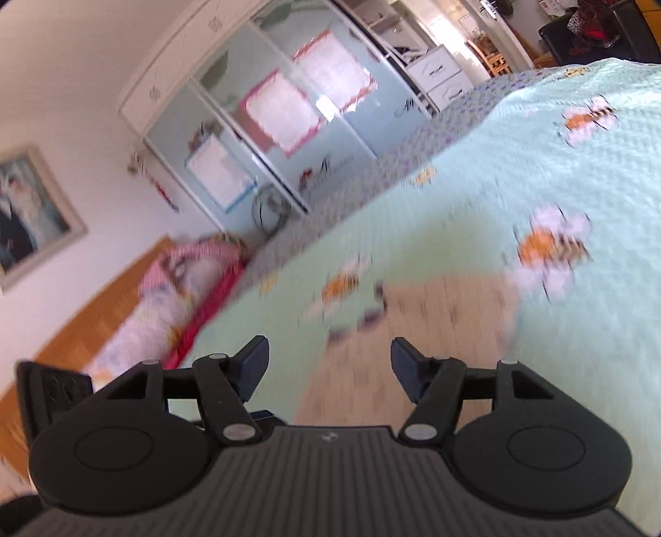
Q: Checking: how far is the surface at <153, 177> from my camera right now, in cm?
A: 222.3
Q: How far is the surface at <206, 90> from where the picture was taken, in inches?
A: 82.5
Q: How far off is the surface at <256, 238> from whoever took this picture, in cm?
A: 271.4
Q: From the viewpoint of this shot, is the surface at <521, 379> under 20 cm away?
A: yes
